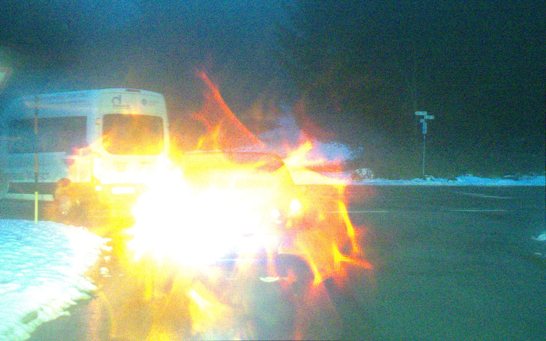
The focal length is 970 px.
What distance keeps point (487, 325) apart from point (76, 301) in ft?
12.9

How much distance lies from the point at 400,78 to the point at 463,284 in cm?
4215

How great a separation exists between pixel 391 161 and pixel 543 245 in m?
25.7

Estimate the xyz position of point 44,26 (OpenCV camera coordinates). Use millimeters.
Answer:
(-4057, -2505, 17450)

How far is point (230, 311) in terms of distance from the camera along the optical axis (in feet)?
30.7

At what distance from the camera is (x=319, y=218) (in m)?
9.58

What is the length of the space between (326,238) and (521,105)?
141ft

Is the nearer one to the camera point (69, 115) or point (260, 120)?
point (260, 120)

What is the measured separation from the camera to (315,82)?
186ft

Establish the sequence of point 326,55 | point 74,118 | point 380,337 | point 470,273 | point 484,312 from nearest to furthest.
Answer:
point 380,337
point 484,312
point 470,273
point 74,118
point 326,55

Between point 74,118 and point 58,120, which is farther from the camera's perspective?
point 74,118

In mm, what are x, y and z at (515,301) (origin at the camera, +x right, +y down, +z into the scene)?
(2563, 1403, 10207)

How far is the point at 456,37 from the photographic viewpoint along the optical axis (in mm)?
49982

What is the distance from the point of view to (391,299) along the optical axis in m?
10.2

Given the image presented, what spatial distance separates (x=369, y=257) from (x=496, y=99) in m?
40.9

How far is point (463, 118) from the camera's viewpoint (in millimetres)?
49378

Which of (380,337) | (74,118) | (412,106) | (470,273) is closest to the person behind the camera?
(380,337)

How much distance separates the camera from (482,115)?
51.6 m

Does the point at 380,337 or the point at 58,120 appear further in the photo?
the point at 58,120

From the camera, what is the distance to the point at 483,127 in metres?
50.0

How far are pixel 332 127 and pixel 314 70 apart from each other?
398 centimetres

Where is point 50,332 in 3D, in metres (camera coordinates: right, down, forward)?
(-1.87, 1.39, 8.26)

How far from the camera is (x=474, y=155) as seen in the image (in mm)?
41595
